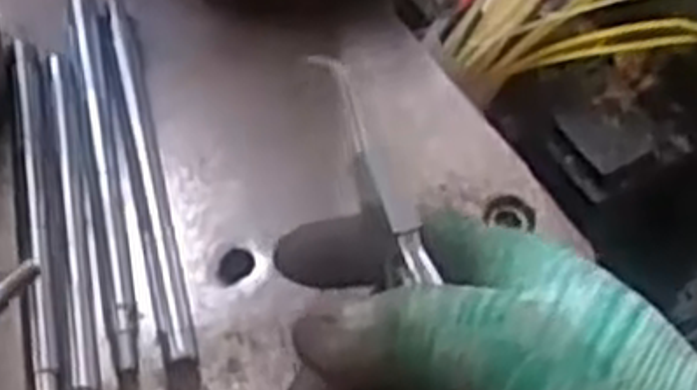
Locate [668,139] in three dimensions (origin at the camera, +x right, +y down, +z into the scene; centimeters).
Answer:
(15.4, -2.7, 64.2)

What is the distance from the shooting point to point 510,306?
322mm

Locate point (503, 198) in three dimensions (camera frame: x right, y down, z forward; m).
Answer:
(0.058, 0.001, 0.499)

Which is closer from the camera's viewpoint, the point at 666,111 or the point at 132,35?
the point at 132,35

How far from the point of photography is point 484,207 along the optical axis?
1.626ft

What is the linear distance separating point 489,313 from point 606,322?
0.095 ft

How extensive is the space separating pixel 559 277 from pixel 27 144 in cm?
22.1

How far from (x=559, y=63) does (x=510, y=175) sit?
0.154 meters

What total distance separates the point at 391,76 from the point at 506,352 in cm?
22.7

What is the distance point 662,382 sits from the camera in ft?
1.038

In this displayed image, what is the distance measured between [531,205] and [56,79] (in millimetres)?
184

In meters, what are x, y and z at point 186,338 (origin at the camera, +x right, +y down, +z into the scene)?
(-0.055, 0.048, 0.445)

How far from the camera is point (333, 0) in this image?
544 millimetres

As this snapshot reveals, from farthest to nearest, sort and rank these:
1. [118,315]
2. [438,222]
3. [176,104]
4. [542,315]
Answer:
[176,104], [118,315], [438,222], [542,315]

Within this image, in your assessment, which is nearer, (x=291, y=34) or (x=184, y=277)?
(x=184, y=277)

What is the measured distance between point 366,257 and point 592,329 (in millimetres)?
86

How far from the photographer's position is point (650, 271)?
0.719 metres

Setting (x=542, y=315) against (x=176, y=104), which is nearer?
(x=542, y=315)

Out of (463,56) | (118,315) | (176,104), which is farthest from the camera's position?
(463,56)

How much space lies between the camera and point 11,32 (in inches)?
20.67

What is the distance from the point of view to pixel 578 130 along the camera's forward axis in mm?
627

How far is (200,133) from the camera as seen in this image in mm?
504

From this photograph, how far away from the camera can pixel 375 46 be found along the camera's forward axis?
53.6cm
